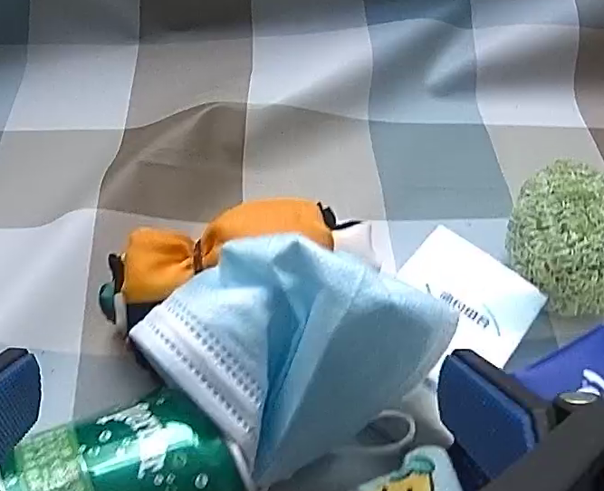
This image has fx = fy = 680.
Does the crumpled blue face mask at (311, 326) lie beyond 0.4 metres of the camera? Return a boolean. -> false
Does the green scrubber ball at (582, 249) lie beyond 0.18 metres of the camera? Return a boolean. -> true
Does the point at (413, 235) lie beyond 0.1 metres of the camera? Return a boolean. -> true
